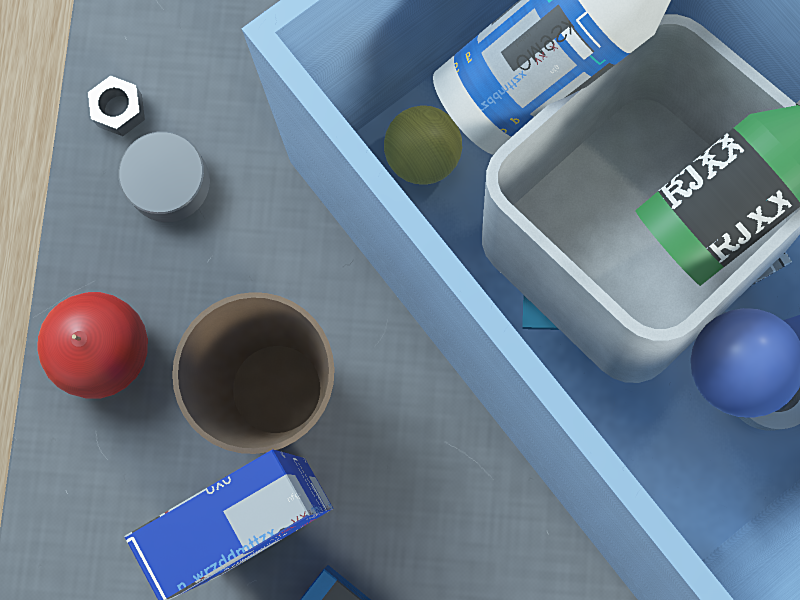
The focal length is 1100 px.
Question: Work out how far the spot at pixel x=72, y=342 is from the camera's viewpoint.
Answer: It's roughly 66.1 cm from the lens.

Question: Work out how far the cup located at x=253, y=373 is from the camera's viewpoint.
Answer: It's roughly 71.5 cm from the lens.

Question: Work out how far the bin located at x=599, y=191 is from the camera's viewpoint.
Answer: It's roughly 63.8 cm from the lens.

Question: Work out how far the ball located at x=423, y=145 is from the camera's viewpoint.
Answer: It's roughly 69.0 cm from the lens.

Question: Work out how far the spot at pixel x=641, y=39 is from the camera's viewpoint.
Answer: It's roughly 54.7 cm from the lens.

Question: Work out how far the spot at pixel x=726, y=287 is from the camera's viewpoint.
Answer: It's roughly 53.2 cm from the lens.

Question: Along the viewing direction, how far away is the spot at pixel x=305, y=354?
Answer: Its depth is about 71.1 cm.

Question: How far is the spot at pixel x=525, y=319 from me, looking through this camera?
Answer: 62.8 cm from the camera.

